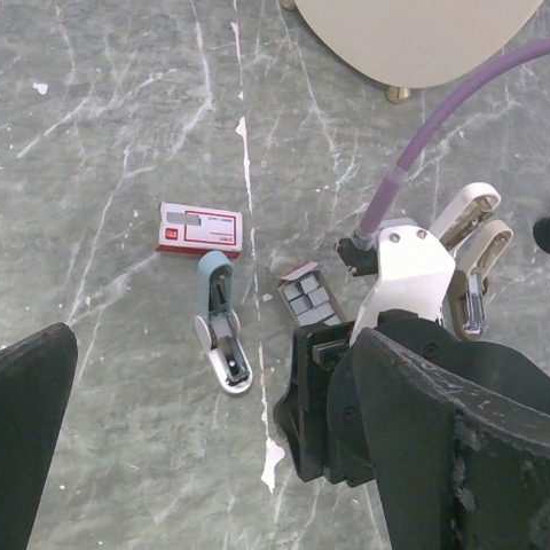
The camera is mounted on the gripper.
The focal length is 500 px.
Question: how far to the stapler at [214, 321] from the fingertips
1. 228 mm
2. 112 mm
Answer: 1.

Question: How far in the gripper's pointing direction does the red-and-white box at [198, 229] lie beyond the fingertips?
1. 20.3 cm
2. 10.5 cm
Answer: 1.

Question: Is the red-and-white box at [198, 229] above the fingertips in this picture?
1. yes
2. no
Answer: 1.

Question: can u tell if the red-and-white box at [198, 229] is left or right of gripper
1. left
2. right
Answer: 1.

